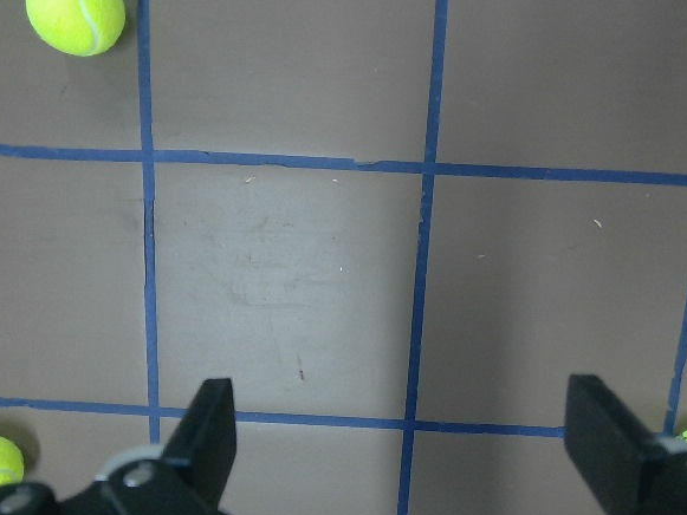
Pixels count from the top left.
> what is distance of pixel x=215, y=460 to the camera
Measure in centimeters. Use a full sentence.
From the lens, pixel x=215, y=460 is about 12.8 centimetres away.
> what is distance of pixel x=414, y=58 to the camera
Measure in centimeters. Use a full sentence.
From the lens, pixel x=414, y=58 is about 44.7 centimetres away.
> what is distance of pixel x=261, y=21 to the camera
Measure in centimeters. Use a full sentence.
From the lens, pixel x=261, y=21 is about 44.7 centimetres away.
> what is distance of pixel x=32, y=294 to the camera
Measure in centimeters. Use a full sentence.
From the lens, pixel x=32, y=294 is about 50.6 centimetres away.
